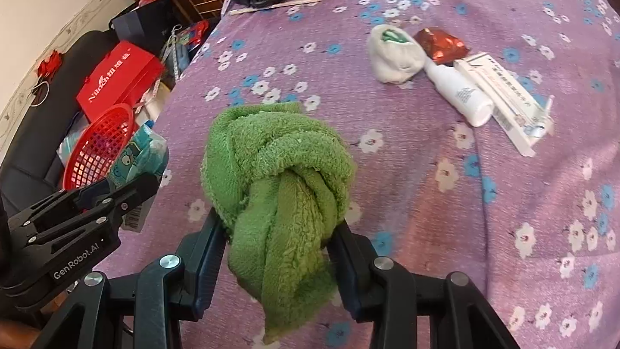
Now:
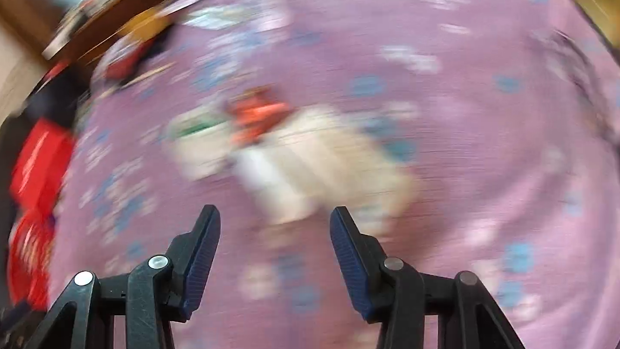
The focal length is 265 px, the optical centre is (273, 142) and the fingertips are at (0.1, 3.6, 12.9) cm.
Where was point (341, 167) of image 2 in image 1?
[512, 97]
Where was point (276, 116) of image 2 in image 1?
[461, 50]
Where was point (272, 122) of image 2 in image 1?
[457, 53]
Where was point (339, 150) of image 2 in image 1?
[507, 86]
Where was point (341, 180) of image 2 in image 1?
[513, 105]
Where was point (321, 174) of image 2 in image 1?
[499, 98]
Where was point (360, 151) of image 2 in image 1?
[521, 91]
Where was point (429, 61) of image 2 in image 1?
[549, 53]
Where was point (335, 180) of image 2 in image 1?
[509, 104]
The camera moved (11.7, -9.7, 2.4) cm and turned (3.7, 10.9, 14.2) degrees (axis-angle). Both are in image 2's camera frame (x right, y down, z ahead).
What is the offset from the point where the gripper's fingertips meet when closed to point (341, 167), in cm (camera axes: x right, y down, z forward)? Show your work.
Same point in image 1: (512, 97)
Lens distortion: too large to triangulate
Depth: about 19.1 cm
Right of the camera = (x - centre x) * depth / focal length = (341 - 273) * 19.1 / 265 = 4.9 cm
Down from the camera = (y - centre y) * depth / focal length = (167 - 142) * 19.1 / 265 = 1.8 cm
Offset = (right, down, depth) - fingertips = (4.9, 1.8, 19.1) - (0.1, 3.6, 12.9) = (4.8, -1.8, 6.2) cm
Between the fingers? no
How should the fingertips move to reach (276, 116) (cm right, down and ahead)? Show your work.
Same point in image 1: (461, 50)
Lens distortion: too large to triangulate
Depth: about 22.5 cm
Right of the camera = (x - centre x) * depth / focal length = (276 - 273) * 22.5 / 265 = 0.3 cm
Down from the camera = (y - centre y) * depth / focal length = (116 - 142) * 22.5 / 265 = -2.2 cm
Offset = (right, down, depth) - fingertips = (0.3, -2.2, 22.5) - (0.1, 3.6, 12.9) = (0.2, -5.8, 9.6) cm
Between the fingers? no
